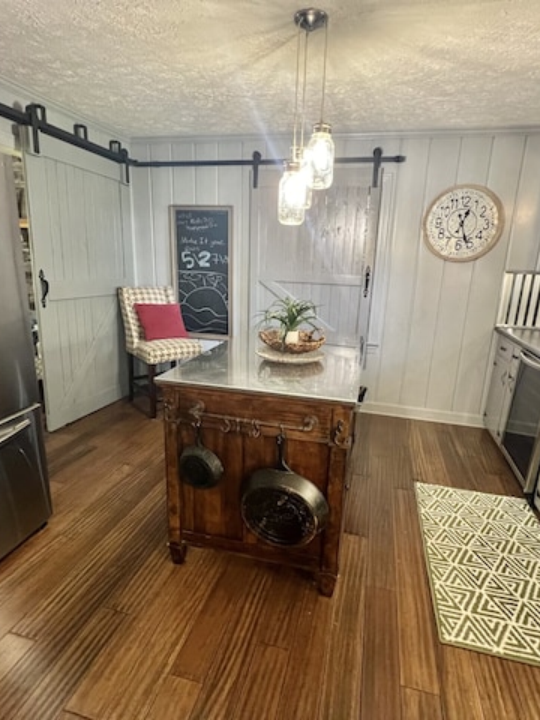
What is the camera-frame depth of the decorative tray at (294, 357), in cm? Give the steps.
Edges: (256, 355), (323, 358)
Actual size across the line of sight ≈ 32.7 cm
Size in pixels = √((323 - 256)² + (358 - 355)²) = 67 px
Focal length ≈ 390 px
Distance = focal length × actual size / size in pixels = 390 × 32.7 / 67 = 190.3 cm
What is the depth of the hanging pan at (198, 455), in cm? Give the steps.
Edges: (194, 425), (222, 476)
Actual size across the line of sight ≈ 24.4 cm
Size in pixels = √((222 - 194)² + (476 - 425)²) = 58 px
Distance = focal length × actual size / size in pixels = 390 × 24.4 / 58 = 164.1 cm
